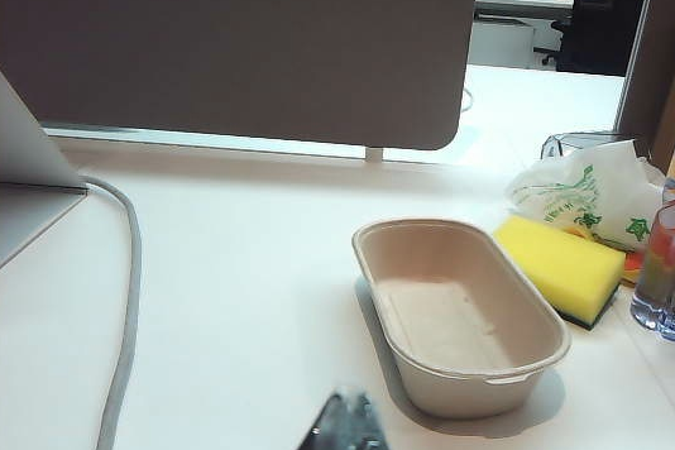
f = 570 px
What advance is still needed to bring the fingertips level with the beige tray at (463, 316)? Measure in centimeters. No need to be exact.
25 cm
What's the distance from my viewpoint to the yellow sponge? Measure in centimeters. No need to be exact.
45 cm
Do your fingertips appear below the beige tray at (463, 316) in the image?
yes
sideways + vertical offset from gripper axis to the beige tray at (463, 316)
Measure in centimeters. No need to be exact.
right: 5 cm / down: 23 cm
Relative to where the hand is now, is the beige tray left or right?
right
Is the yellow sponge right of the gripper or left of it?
right
